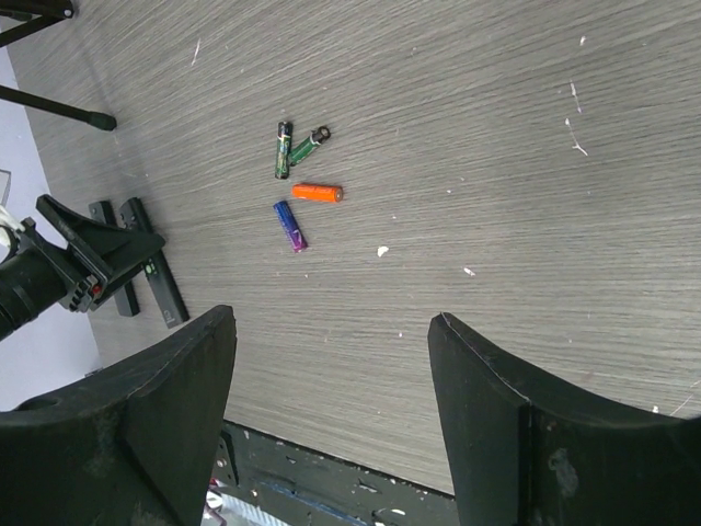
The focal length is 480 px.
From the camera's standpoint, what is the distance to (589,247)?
25.1 cm

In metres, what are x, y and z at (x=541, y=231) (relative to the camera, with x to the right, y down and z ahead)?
(0.106, -0.017, 0.264)

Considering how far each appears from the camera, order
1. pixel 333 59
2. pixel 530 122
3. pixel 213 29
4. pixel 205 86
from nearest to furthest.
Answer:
pixel 530 122
pixel 333 59
pixel 213 29
pixel 205 86

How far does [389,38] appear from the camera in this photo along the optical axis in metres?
0.290

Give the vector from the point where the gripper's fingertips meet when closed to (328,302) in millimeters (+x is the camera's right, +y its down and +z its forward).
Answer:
(-12, 15, 235)

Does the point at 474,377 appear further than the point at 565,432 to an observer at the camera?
Yes

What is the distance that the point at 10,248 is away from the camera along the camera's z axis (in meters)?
0.443

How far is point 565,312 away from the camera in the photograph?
0.267 m

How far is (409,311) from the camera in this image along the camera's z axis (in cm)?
33.5

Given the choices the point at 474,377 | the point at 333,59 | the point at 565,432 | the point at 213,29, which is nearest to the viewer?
the point at 565,432

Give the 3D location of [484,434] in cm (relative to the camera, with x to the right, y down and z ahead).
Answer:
(2.6, 3.3, 9.2)

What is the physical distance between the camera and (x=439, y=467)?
0.355m

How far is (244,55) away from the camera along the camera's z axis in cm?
37.0

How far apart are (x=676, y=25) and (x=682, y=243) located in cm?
9.7

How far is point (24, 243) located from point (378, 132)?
358 mm

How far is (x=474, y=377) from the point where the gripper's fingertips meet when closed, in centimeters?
6.1

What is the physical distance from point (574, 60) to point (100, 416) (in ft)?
0.827

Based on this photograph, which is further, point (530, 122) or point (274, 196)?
point (274, 196)

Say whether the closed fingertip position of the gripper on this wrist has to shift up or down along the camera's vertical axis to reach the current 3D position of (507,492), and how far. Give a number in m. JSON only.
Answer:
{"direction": "down", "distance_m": 0.021}

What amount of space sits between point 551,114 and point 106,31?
1.500 ft

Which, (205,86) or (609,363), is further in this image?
(205,86)

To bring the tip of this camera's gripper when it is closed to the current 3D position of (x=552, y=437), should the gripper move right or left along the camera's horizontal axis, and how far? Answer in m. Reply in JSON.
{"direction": "right", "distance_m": 0.033}

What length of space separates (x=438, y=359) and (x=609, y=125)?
169 mm

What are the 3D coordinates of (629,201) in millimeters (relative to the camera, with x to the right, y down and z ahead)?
(137, -30, 234)

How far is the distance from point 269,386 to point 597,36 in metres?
0.387

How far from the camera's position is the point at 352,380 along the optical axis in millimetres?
390

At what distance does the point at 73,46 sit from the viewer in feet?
1.748
